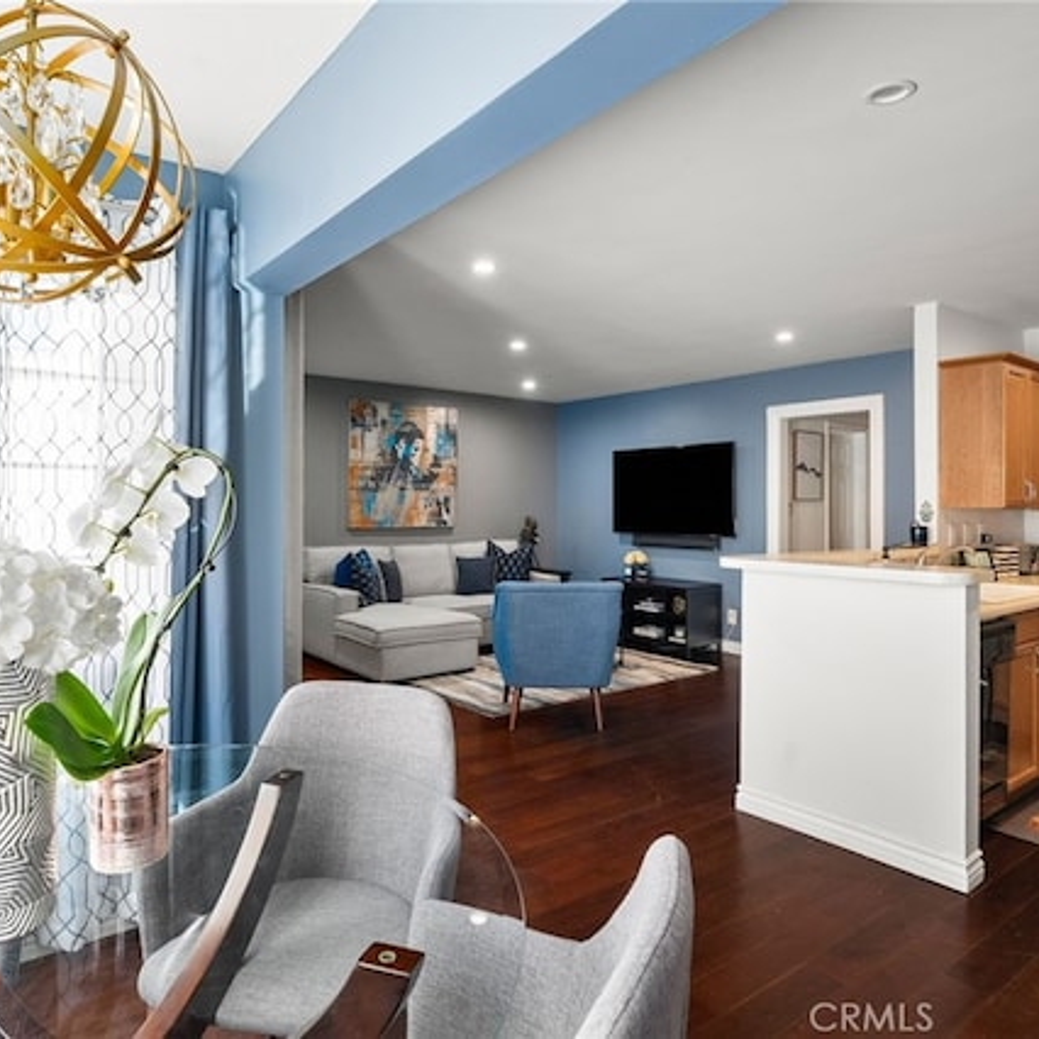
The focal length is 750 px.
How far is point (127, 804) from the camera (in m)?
1.22
